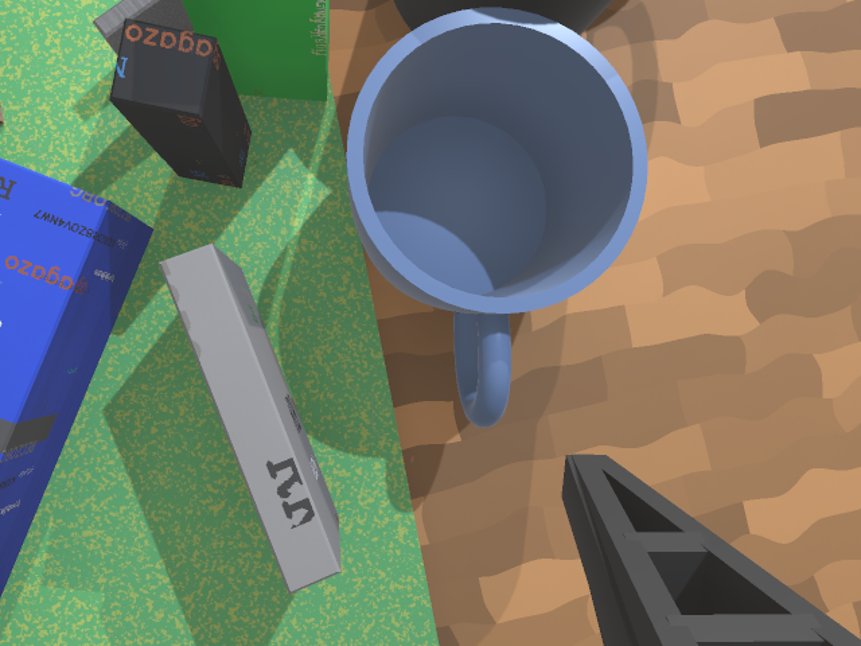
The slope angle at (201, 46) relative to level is 0°.
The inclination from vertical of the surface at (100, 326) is 0°.
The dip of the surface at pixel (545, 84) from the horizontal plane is 87°.
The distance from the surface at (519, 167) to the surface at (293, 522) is 16 centimeters.
